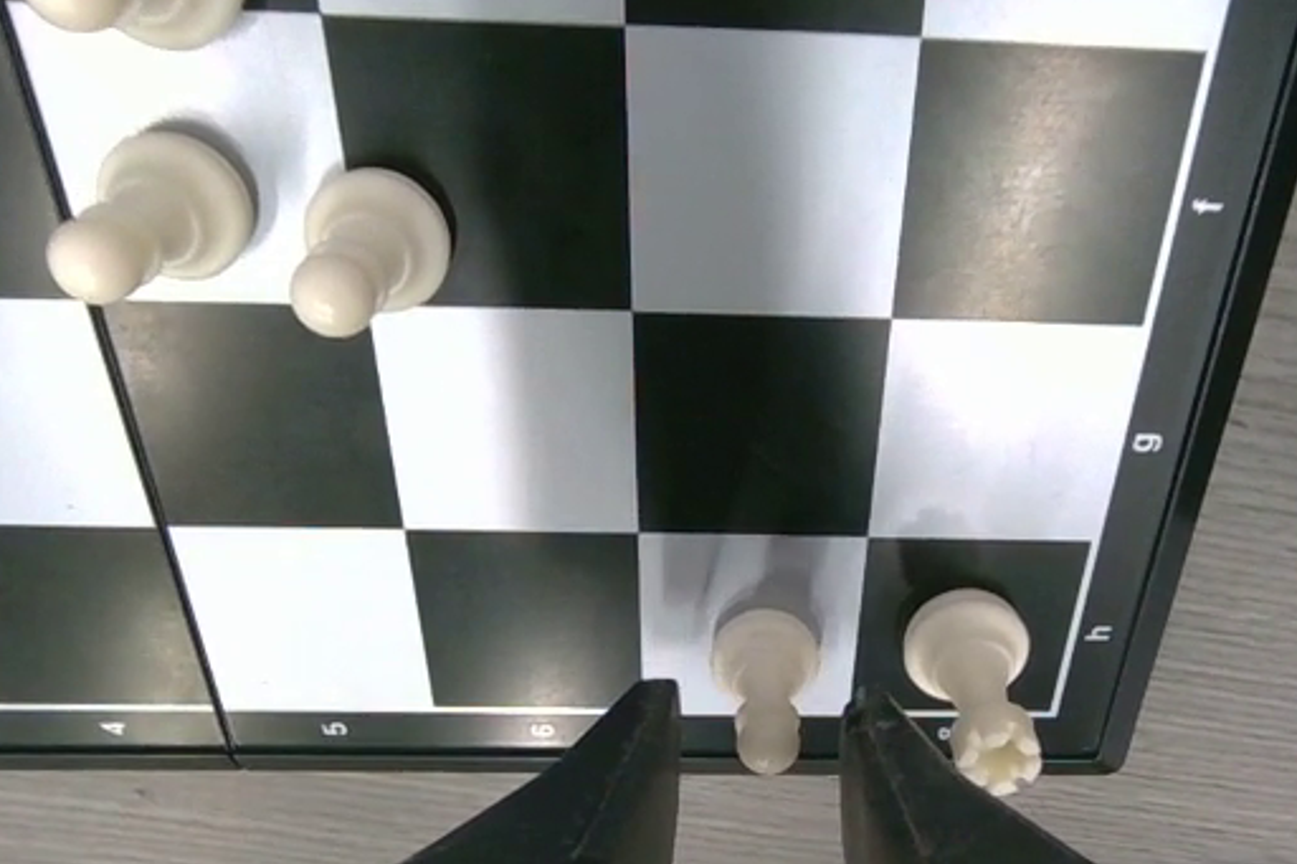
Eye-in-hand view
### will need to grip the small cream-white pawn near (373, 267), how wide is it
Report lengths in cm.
1.5

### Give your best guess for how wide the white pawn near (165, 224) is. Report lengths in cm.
2.2

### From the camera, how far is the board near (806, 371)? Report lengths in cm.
13.8

